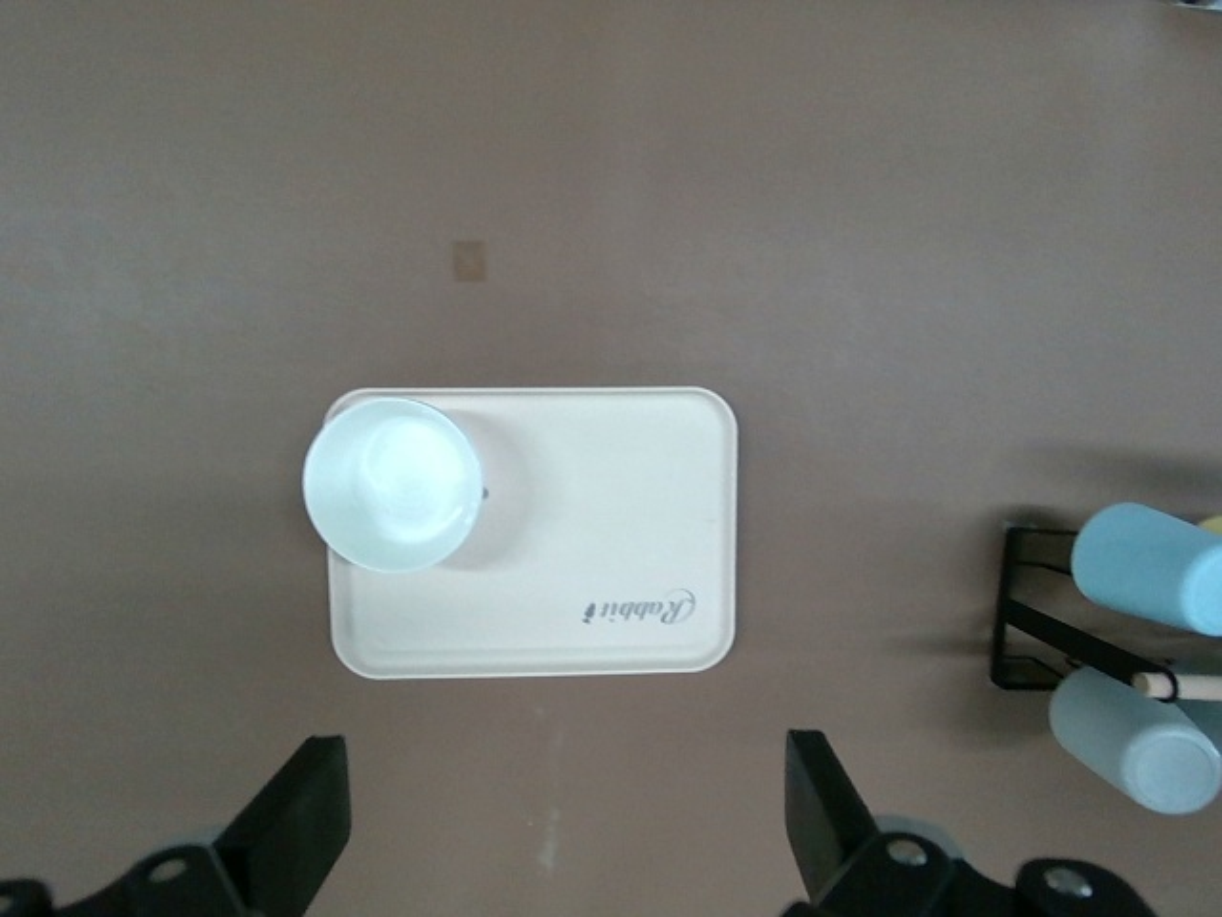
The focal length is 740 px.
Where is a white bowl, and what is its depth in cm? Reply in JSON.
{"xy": [392, 478], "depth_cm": 54.1}
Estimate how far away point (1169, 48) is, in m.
0.56
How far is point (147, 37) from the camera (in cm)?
52.0
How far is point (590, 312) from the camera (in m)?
0.56
